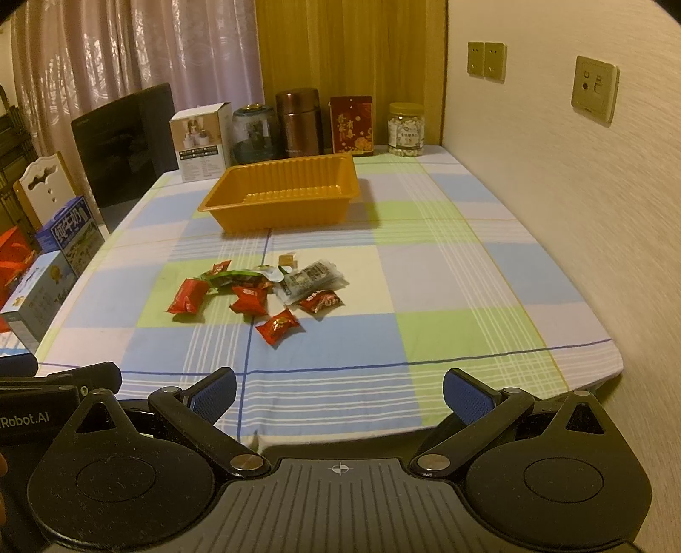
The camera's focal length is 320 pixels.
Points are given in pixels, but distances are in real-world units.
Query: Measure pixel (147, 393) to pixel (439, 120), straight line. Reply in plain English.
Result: roughly 95.4 centimeters
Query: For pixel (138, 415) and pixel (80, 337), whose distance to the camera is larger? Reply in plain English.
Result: Farther: pixel (80, 337)
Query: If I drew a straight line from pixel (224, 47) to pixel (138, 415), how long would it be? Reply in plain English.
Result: My estimate is 177.4 centimeters.
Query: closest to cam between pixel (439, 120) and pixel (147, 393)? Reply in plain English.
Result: Pixel (147, 393) is nearer the lens.
